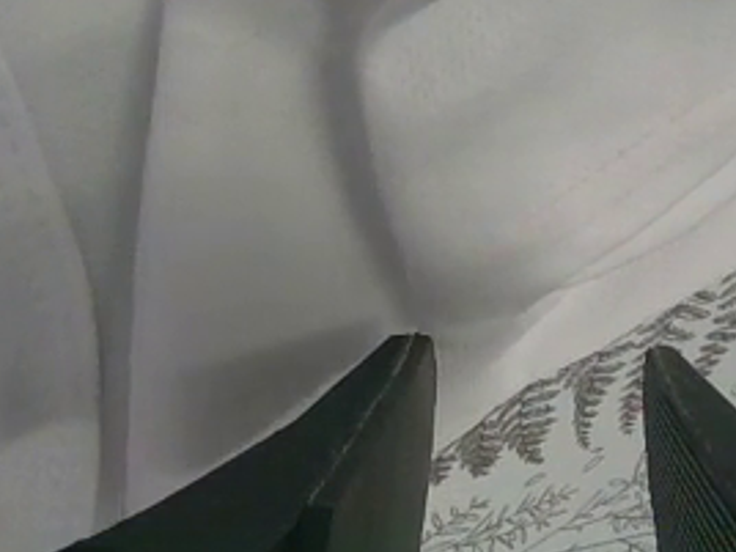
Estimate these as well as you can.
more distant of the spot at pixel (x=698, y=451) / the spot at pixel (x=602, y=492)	the spot at pixel (x=602, y=492)
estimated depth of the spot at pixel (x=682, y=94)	0.153 m
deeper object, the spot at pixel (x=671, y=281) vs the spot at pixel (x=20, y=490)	the spot at pixel (x=671, y=281)
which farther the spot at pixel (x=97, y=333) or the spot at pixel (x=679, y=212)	the spot at pixel (x=679, y=212)
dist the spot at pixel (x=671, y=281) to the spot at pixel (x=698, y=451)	0.103 m
